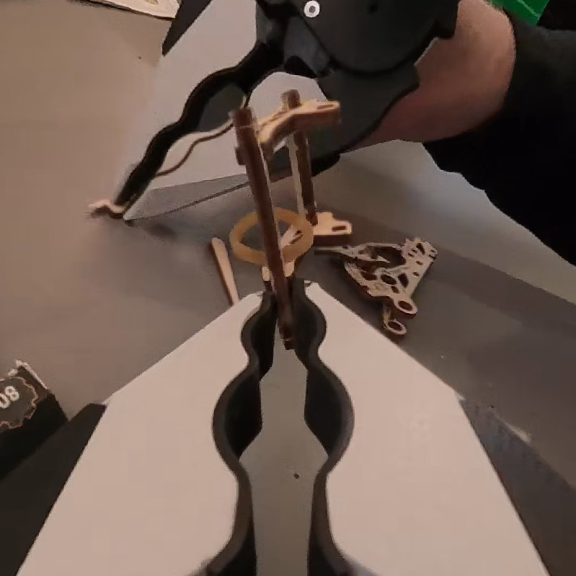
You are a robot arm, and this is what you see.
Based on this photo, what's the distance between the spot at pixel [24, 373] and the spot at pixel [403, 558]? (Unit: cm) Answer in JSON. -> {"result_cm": 14.0}
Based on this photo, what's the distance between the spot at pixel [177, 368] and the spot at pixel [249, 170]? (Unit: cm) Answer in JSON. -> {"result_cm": 4.8}
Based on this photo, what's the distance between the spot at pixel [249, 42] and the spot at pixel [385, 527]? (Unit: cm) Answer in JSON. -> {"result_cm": 20.7}
